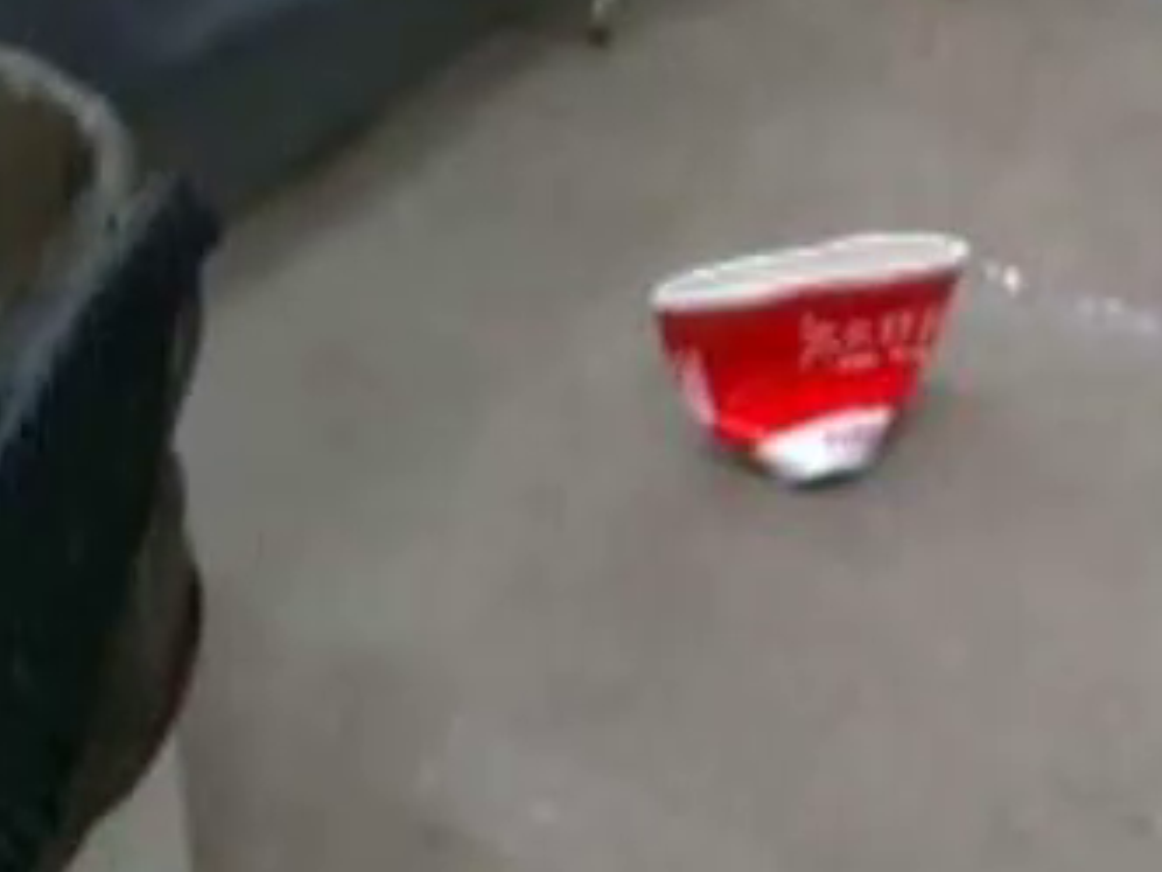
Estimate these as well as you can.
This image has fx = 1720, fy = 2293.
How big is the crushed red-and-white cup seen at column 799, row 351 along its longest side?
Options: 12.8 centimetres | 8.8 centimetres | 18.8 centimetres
12.8 centimetres
